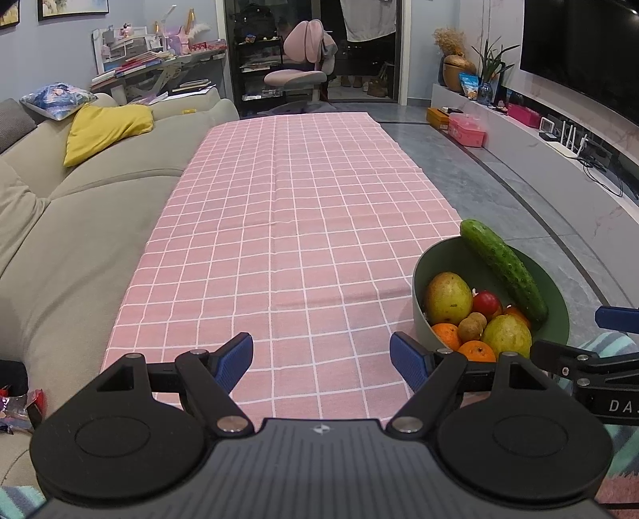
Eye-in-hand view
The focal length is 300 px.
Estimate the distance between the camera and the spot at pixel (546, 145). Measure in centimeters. 124.7 centimetres
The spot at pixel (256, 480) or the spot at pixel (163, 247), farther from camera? the spot at pixel (163, 247)
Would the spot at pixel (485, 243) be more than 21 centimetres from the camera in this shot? yes
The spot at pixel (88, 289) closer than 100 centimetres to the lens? yes
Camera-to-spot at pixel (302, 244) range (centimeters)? 47.2 centimetres
